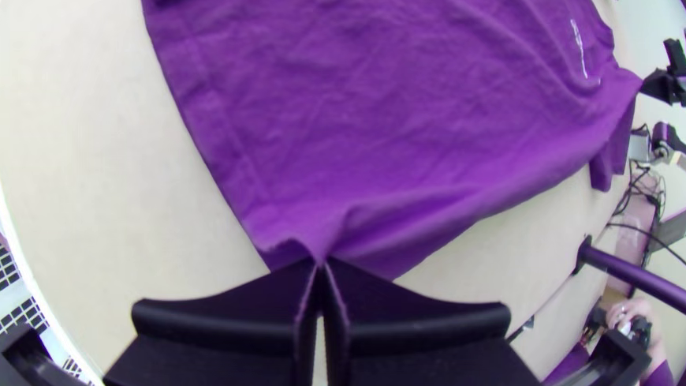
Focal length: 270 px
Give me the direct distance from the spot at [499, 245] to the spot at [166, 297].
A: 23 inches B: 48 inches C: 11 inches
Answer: C
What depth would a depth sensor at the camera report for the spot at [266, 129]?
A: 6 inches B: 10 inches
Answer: A
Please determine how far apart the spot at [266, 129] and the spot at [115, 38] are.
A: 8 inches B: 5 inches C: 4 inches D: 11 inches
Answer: B
